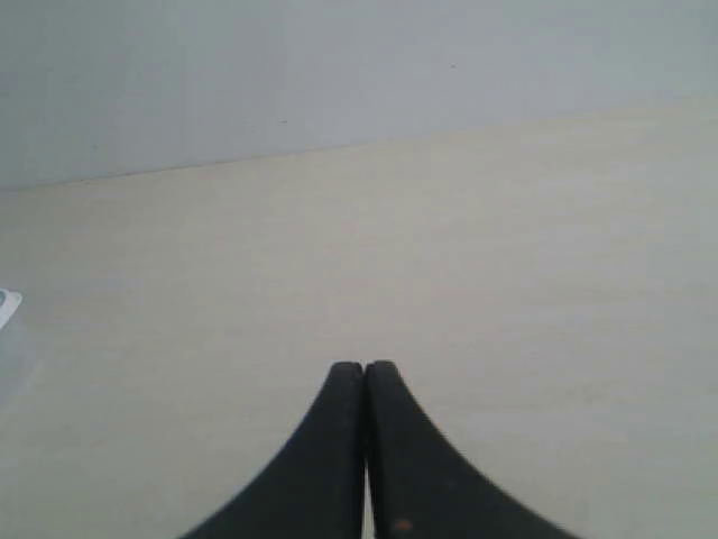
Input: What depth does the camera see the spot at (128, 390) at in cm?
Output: 39 cm
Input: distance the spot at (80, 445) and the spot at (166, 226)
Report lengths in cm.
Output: 27 cm
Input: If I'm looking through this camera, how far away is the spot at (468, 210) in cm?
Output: 52 cm
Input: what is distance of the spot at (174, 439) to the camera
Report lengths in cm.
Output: 35 cm
